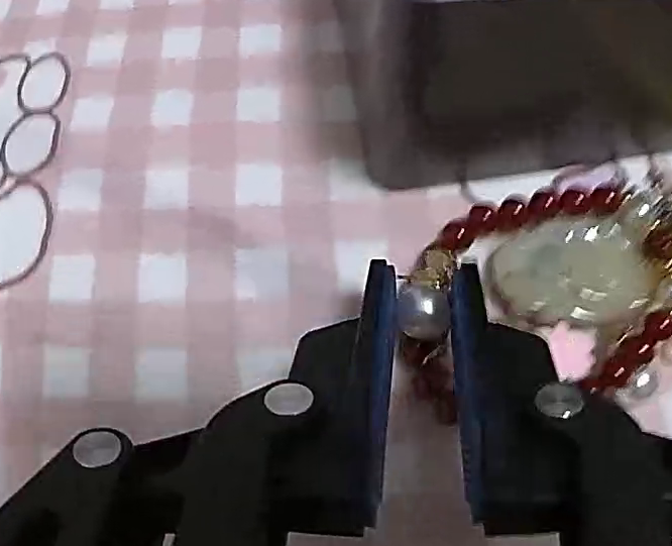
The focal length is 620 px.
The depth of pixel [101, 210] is 15.4 centimeters.
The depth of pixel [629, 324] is 13.4 centimeters.
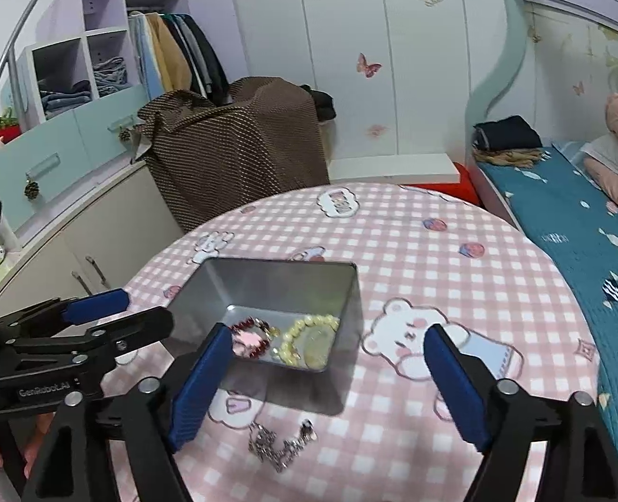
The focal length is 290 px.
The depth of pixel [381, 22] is 105.8 centimeters.
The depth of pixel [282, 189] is 89.2 centimeters.
